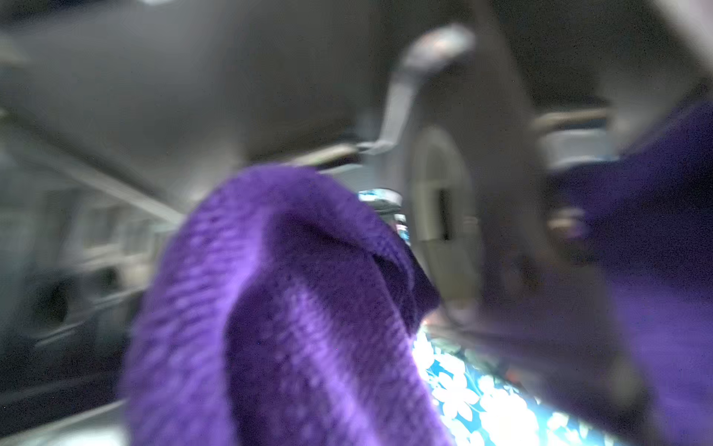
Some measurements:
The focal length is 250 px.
distance camera the spot at [356, 430]
Answer in a sentence. From where the picture was taken, the spot at [356, 430] is about 51 millimetres away.
Give me the depth of the spot at [336, 427]. Answer in a sentence. From the viewpoint of this photo, the spot at [336, 427] is 49 millimetres away.
What's the distance to the spot at [315, 419] from the camera position? Answer in a sentence. The z-distance from the camera to the spot at [315, 419] is 49 millimetres.
Give the 3D distance separating the spot at [336, 427] and the spot at [356, 430]. Answer in a sentence. The vector from the spot at [336, 427] to the spot at [356, 430] has a length of 5 millimetres.
